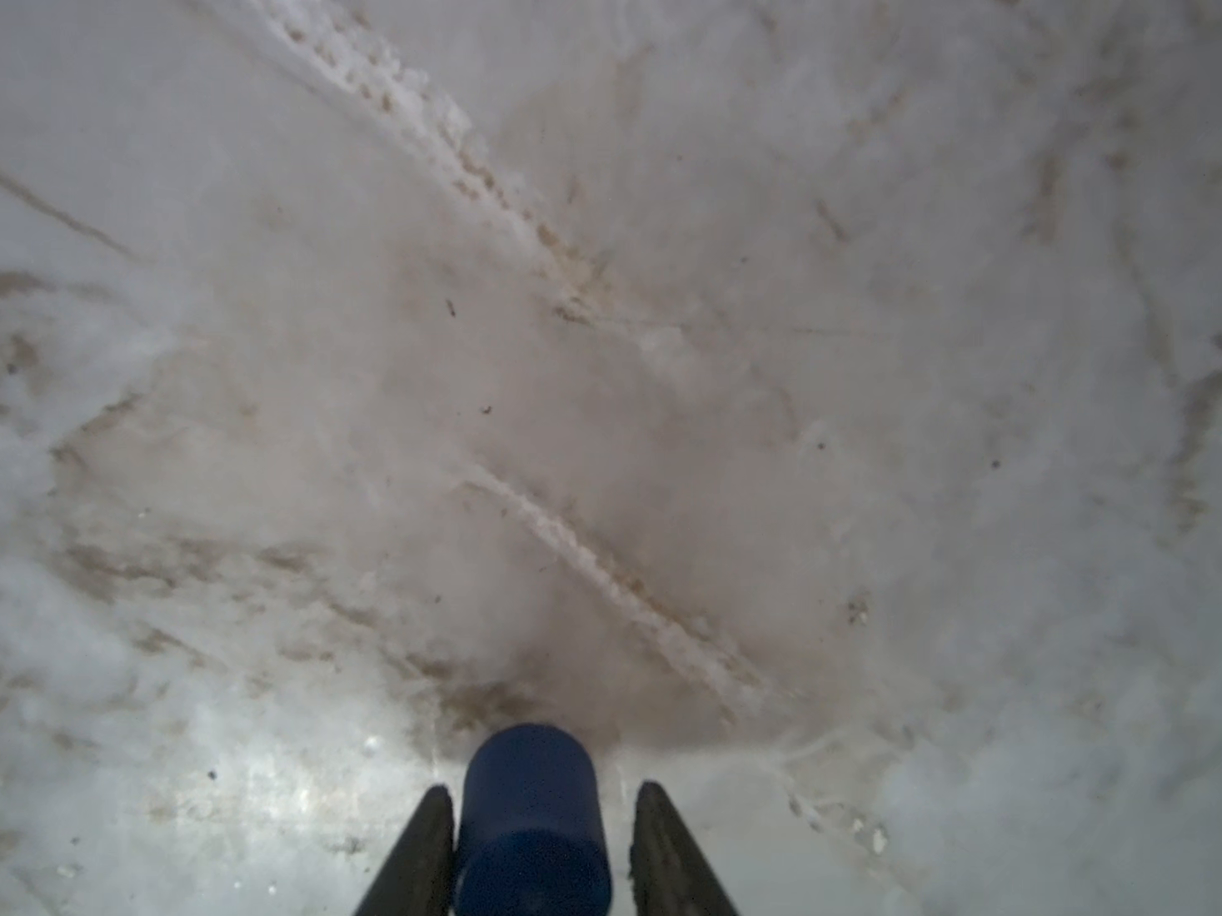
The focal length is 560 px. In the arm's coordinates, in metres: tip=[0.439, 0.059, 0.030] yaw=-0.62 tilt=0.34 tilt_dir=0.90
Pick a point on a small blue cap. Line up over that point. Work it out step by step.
Small blue cap: at (533, 856)
Where the gripper would land: (538, 814)
Offset right in the picture ≈ 0.000 m
Offset up in the picture ≈ 0.002 m
Picture right, in the arm's axes = (cos(yaw), sin(yaw)) = (cos(-0.62), sin(-0.62)) = (0.814, -0.581)
Picture up, in the arm's axes = (-sin(yaw), cos(yaw)) = (0.581, 0.814)
Move = offset right × picture right + offset up × picture up = 0.000 × (0.814, -0.581) + 0.002 × (0.581, 0.814) = (0.001, 0.002) m
New position = tip + move = (0.439, 0.059) + (0.001, 0.002) = (0.440, 0.061) m
Distance to move = √(0.001² + 0.002²) = 0.002 m
Already lined up (within 0.02 m)? 0.002 < 0.02, so yes
